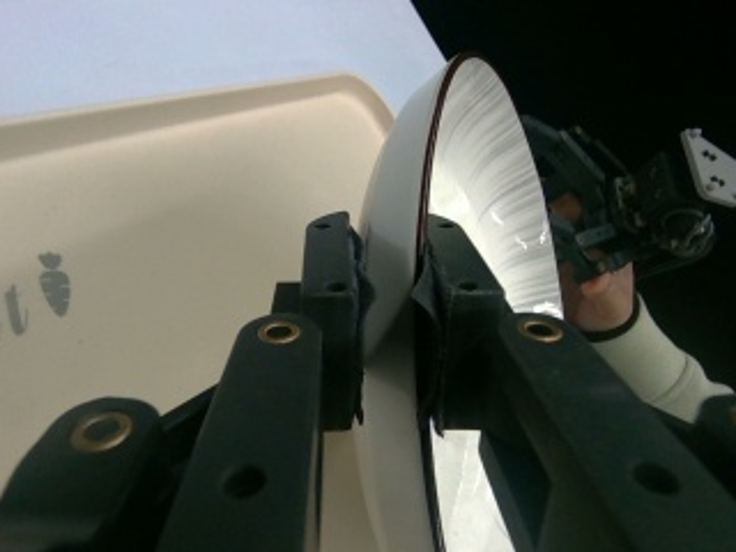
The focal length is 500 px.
further back: the plate @ <484, 148> or the surface at <449, 284>: The plate @ <484, 148>.
the surface at <173, 293> compared to the surface at <72, 371>, nearer: The surface at <72, 371>.
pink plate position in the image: Can't see any pink plate.
range the surface at <3, 42> to the surface at <325, 295>: 16.3 cm.
